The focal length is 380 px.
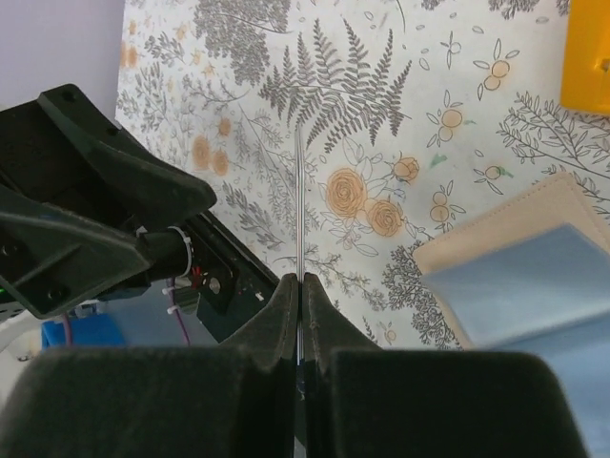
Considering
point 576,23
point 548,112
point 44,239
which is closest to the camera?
point 576,23

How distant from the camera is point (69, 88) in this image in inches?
8.57

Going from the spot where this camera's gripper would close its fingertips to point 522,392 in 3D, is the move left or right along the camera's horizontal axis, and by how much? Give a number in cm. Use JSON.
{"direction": "right", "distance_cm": 1.9}

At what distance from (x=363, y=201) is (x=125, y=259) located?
0.595 ft

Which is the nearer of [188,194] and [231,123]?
[188,194]

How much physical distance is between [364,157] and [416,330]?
134mm

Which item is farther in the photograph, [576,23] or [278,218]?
[278,218]

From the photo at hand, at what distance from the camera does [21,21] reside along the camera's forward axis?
1.601 feet

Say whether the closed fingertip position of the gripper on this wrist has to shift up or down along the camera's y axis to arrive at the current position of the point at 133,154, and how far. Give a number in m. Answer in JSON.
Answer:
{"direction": "up", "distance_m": 0.063}

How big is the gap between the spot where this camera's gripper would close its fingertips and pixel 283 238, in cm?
21.1

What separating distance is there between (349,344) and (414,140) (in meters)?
0.20

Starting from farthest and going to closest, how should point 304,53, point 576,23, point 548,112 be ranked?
point 304,53 → point 548,112 → point 576,23

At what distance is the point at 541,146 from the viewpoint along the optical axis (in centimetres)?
20.3

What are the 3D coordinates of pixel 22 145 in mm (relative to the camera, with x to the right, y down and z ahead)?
(-155, -48, 202)

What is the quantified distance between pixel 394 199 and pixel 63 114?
213 millimetres

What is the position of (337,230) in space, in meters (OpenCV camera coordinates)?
(0.027, -0.002, 0.311)

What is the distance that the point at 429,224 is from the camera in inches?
10.03

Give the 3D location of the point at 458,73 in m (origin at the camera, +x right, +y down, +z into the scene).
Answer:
(0.094, -0.098, 0.228)

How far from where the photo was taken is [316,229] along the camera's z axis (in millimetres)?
327

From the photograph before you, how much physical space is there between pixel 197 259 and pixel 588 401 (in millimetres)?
397

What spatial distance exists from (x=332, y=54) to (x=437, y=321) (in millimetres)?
216

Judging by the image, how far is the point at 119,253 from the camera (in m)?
0.16

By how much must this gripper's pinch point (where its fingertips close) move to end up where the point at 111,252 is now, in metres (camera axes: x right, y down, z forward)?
(-0.083, -0.011, 0.013)

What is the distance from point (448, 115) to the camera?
23.6 centimetres

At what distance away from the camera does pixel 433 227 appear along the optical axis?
25.4 centimetres

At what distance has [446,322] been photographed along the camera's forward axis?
0.835 feet

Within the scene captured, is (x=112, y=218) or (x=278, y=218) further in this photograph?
(x=278, y=218)
